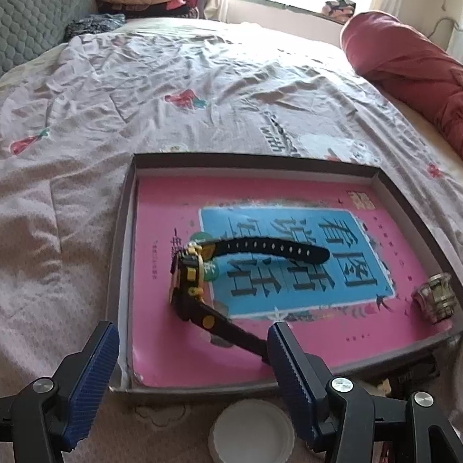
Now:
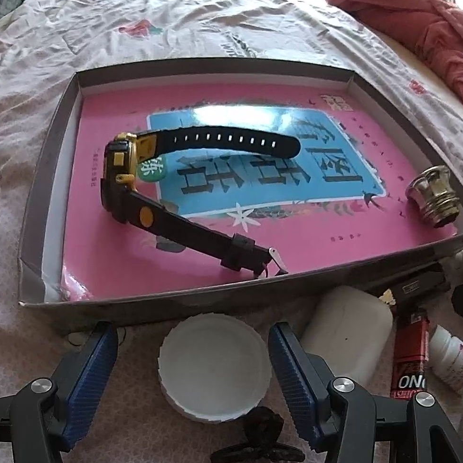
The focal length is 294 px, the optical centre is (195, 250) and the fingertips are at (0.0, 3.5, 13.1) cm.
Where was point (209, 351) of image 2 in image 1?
[249, 427]
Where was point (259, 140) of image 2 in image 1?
[296, 249]
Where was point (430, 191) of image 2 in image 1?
[432, 297]
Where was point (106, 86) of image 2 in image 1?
[160, 170]
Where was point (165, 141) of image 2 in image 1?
[221, 248]
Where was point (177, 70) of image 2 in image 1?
[225, 163]
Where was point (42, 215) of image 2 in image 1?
[116, 306]
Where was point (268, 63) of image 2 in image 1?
[304, 161]
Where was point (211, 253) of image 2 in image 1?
[254, 351]
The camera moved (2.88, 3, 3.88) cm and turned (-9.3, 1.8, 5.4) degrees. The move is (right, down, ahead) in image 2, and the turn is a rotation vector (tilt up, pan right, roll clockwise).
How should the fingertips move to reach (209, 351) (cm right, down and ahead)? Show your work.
Match in image 1: (249, 427)
Lens distortion: too large to triangulate
Depth ≈ 12.2 cm
Right of the camera = (x − centre x) × depth ÷ focal length = (209 − 195) × 12.2 ÷ 294 = 0.6 cm
Down from the camera = (y − centre y) × depth ÷ focal length = (351 − 250) × 12.2 ÷ 294 = 4.2 cm
From the fingertips = (right, down, depth) − fingertips = (0.6, 4.2, 12.2) − (0.0, 3.5, 13.1) = (0.6, 0.7, -0.9) cm
Between the fingers? yes
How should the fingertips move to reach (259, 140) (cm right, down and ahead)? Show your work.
Match in image 1: (296, 249)
Lens distortion: too large to triangulate
Depth ≈ 18.8 cm
Right of the camera ≈ 4.3 cm
Down from the camera ≈ -7.6 cm
From the fingertips = (right, down, depth) − fingertips = (4.3, -7.6, 18.8) − (0.0, 3.5, 13.1) = (4.3, -11.1, 5.7) cm
Between the fingers? no
